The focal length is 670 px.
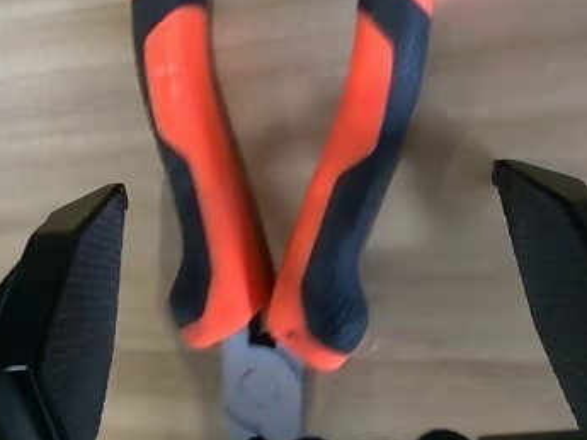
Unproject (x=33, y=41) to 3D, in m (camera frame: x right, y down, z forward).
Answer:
(-0.065, -0.044, 0.161)

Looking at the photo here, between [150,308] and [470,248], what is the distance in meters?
0.077

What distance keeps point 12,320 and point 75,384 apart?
0.014 m

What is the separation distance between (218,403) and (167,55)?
0.085m

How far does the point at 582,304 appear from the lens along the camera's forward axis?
97 mm

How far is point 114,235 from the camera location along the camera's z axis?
0.394ft

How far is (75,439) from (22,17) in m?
0.112

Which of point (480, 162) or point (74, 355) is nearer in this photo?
point (74, 355)

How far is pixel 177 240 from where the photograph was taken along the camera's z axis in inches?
6.34

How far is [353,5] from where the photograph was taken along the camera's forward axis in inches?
5.55

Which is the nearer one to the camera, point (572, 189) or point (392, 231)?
point (572, 189)

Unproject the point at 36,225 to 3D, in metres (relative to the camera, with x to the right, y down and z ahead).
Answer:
(-0.066, 0.001, 0.170)

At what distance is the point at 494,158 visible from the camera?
0.140m

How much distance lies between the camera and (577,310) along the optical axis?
0.323 feet

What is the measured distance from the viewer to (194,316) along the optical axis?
143 millimetres

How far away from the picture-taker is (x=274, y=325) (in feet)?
0.461

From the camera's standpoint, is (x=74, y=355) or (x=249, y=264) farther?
(x=249, y=264)
